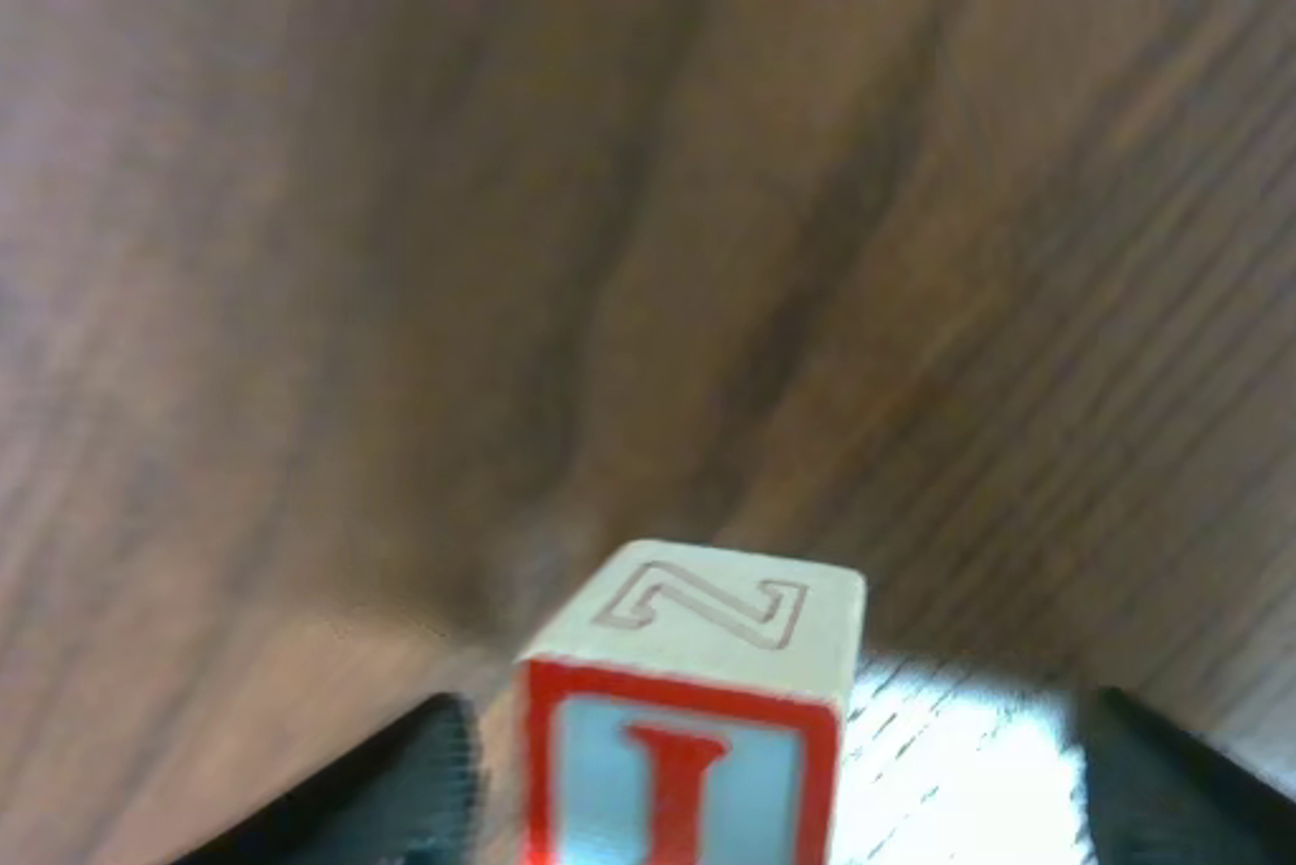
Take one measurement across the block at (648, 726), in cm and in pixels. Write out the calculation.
Physical size ≈ 2.9 cm
Endpoints: (523, 726), (840, 726)
Apparent size = 840 - 523 = 317 px
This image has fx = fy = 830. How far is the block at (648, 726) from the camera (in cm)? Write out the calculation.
Distance = focal length * physical size / apparent size = 830 * 2.9 / 317 = 7.6 cm
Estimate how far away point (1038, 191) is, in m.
0.085
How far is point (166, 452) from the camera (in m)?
0.111
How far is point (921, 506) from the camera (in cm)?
9.4
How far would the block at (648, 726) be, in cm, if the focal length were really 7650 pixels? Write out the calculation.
Distance = focal length * physical size / apparent size = 7650 * 2.9 / 317 = 70.0 cm
